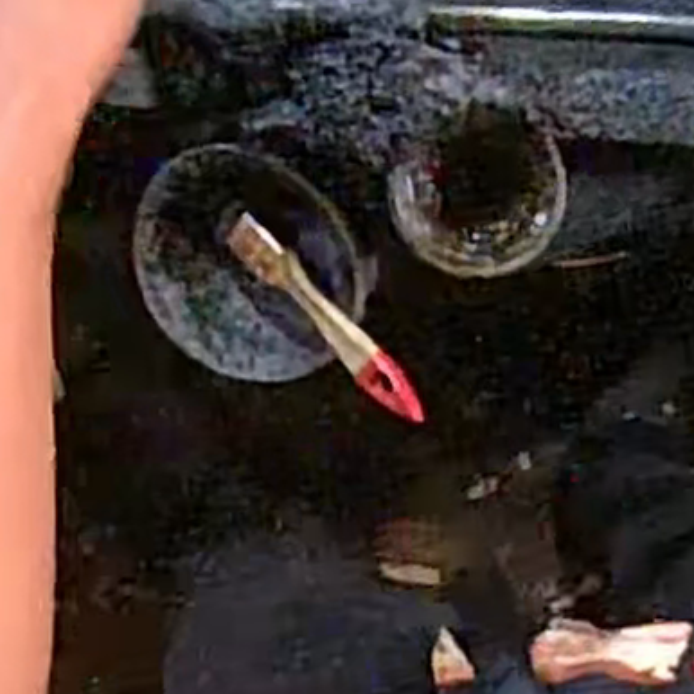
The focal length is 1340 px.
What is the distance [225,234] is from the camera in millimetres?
715

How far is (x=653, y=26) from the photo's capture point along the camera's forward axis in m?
0.60

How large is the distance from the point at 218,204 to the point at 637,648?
32.5cm

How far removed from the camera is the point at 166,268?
71.4 cm

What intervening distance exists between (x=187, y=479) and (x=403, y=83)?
15.10 inches

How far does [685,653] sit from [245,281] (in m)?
0.31

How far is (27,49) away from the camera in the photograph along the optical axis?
41.6cm

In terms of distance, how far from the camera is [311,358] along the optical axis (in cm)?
71.3

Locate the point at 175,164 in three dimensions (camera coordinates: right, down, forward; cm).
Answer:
(-8.7, -9.4, 69.4)

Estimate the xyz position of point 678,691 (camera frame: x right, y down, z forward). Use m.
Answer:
(0.125, 0.129, 0.503)

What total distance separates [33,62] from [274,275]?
0.30m

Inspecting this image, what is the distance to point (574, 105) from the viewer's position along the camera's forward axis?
67.9cm

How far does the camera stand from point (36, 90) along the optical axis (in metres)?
0.41

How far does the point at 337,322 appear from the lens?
68.0 cm

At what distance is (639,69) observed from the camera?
0.67 metres

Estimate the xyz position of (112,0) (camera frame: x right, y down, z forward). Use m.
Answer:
(-0.076, -0.112, 0.437)
